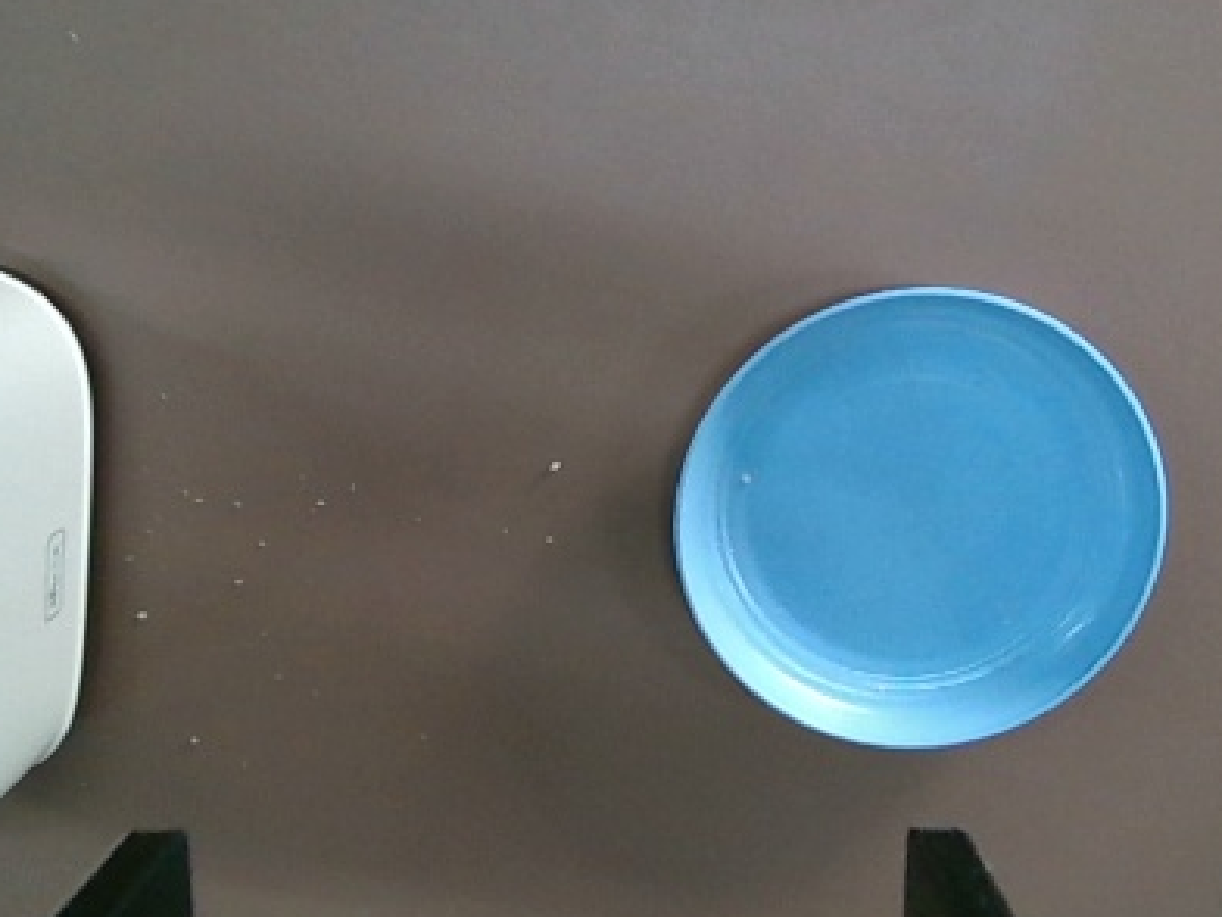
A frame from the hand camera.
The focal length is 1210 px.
1. Width across the blue plate seen at (921, 494), please.
(A) 0.196 meters (B) 0.102 meters
(A) 0.196 meters
2. Range to the blue plate seen at (921, 494)?
(A) 0.507 meters (B) 0.245 meters (C) 0.057 meters (D) 0.118 meters
(A) 0.507 meters
